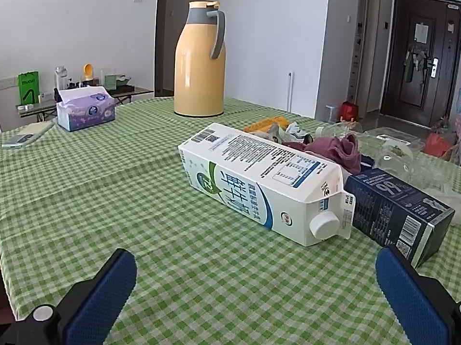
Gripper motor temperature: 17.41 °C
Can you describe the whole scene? A table with a green checked cloth holds a white carton on its side, a dark blue box, a yellow jug, a purple cloth and a tissue box. Two dark blue gripper fingers show at the bottom corners. Behind the table are pale walls, a dark door and a low table with small items on it.
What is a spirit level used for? A spirit level is used to check whether a surface is perfectly horizontal or vertical.
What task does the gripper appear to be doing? Reaching for a carton
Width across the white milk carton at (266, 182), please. 9.4 cm
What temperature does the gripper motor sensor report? The gripper motor sensor reports 17.41 °C.
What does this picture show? An open gripper faces a white carton lying on its side on a table with a green and white checked cloth.
